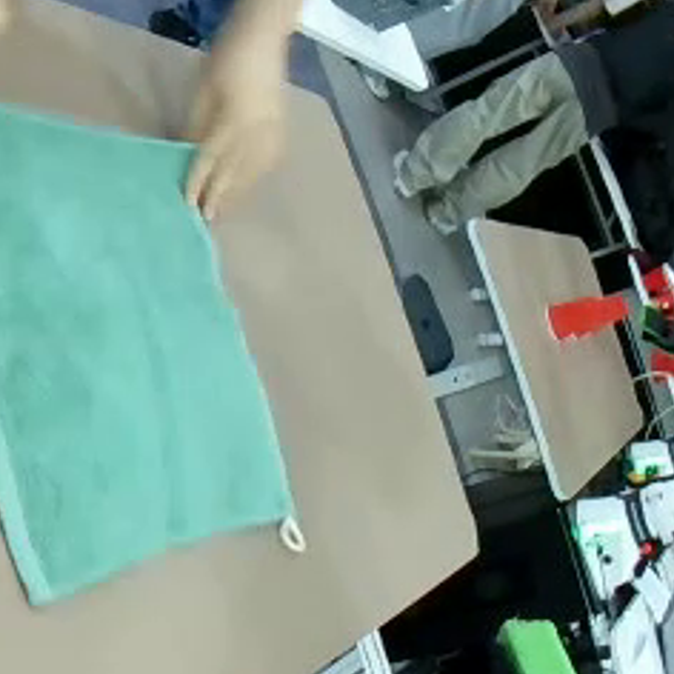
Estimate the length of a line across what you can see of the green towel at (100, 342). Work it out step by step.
Actual span: about 33.0 cm
Endpoints: (41, 114), (156, 553)
Span in the image = sqrt((156 - 41)^2 + (553 - 114)^2) = 454 px
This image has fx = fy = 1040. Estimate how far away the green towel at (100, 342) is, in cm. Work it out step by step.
Distance = focal length * actual span / span in the image = 1040 * 33.0 / 454 = 75.6 cm
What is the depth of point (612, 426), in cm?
254.7
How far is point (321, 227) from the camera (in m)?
1.109
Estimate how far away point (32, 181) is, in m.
0.717
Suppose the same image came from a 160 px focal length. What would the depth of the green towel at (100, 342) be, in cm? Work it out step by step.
Distance = focal length * actual span / span in the image = 160 * 33.0 / 454 = 11.6 cm
